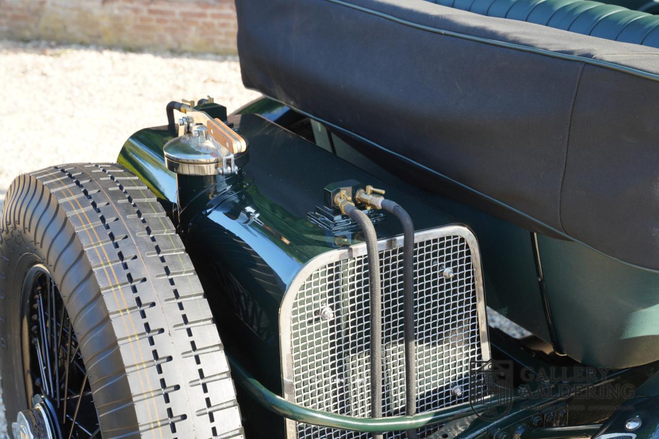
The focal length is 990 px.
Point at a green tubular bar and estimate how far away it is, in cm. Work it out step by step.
Pixel: (339, 418)
Edge pixels: (238, 383), (473, 413)
Size in pixels = √((473 - 238)² + (413 - 383)²) = 237 px
Actual size ≈ 38.7 cm
Depth = focal length · actual size / size in pixels = 990 · 38.7 / 237 = 161.7 cm
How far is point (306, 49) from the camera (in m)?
1.98
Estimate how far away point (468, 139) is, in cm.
166.4
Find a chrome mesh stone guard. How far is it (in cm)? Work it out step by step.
Pixel: (346, 330)
Edge pixels: (283, 384), (481, 275)
Size in pixels = √((481 - 283)² + (384 - 275)²) = 226 px
Actual size ≈ 38.3 cm
Depth = focal length · actual size / size in pixels = 990 · 38.3 / 226 = 167.8 cm
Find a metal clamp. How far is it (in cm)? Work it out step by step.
Pixel: (201, 143)
Edge pixels: (167, 118), (237, 167)
Size in pixels = √((237 - 167)² + (167 - 118)²) = 85 px
Actual size ≈ 15.5 cm
Depth = focal length · actual size / size in pixels = 990 · 15.5 / 85 = 180.5 cm
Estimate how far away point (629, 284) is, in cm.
168.1
